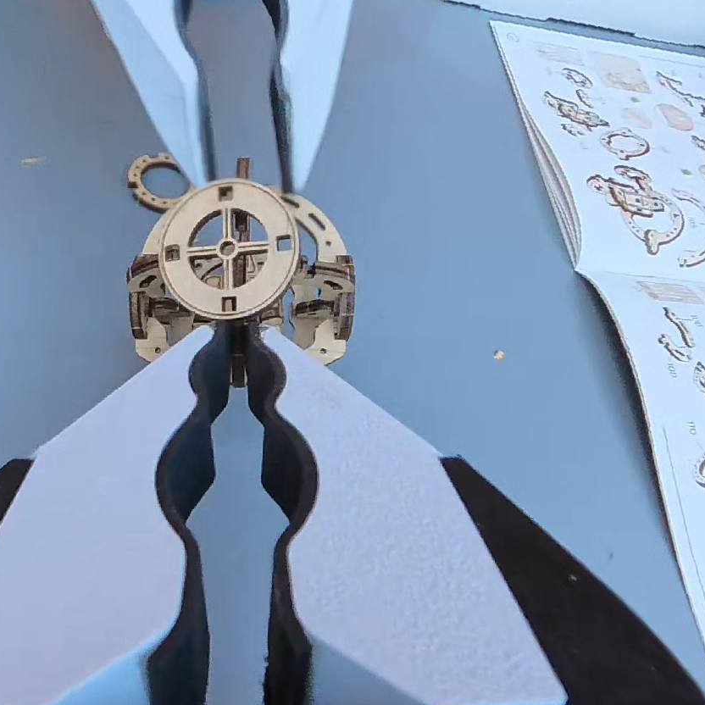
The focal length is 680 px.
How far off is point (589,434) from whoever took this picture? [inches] Depth: 9.6 in.
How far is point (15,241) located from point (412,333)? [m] Close to 0.134 m.
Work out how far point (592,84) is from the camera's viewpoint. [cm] Somewhere near 35.7 cm.
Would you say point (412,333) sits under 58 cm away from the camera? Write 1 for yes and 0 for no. 1
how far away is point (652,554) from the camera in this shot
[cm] The depth is 22.8 cm.
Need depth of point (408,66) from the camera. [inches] Roughly 12.6 in.
